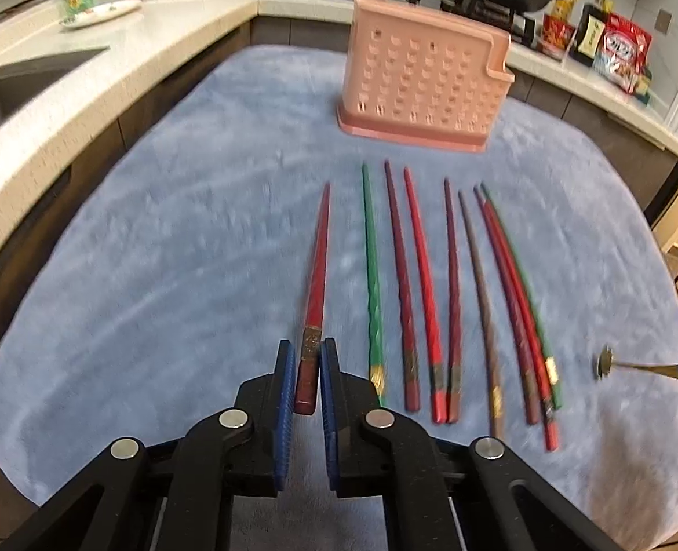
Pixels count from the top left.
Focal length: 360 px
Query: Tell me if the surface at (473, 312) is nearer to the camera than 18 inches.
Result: Yes
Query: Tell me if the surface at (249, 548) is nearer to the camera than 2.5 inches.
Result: No
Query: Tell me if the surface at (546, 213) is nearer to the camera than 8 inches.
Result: No
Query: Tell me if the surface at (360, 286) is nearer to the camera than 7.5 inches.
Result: No
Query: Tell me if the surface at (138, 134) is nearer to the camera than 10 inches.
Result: No
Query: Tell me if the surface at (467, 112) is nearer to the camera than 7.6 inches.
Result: No
